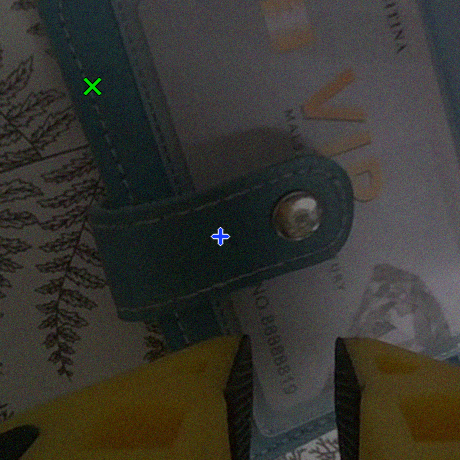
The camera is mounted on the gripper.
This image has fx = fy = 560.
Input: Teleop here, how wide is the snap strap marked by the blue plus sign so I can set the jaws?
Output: Best guess: 0.019 metres.
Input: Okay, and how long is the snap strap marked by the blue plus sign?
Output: About 0.046 metres, I think.
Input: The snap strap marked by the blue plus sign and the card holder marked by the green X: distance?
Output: They're about 0.035 metres apart.
